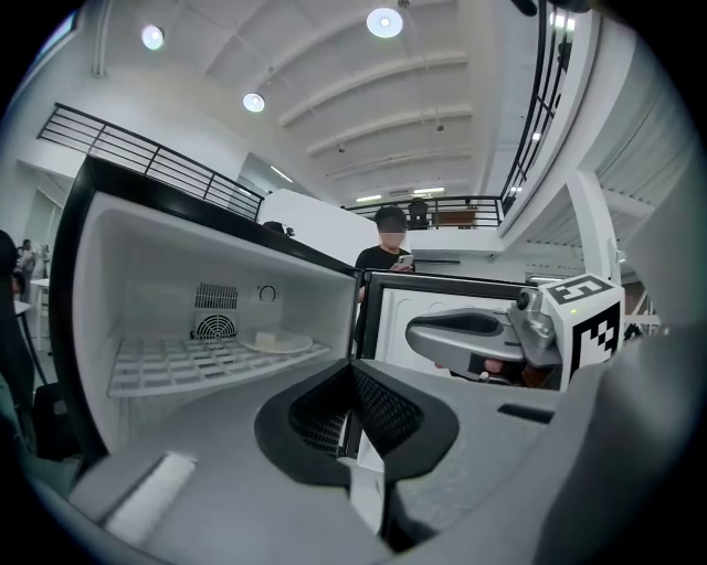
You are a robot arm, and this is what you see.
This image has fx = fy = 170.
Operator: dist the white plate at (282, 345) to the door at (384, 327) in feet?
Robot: 0.7 ft
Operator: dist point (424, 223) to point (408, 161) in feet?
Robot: 9.2 ft
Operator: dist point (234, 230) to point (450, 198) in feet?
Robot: 14.3 ft
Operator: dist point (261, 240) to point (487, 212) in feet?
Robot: 14.2 ft
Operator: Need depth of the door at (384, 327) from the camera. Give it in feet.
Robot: 1.0 ft
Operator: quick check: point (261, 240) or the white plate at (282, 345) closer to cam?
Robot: point (261, 240)
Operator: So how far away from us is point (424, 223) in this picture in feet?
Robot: 11.7 ft
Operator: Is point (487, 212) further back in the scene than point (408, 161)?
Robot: no
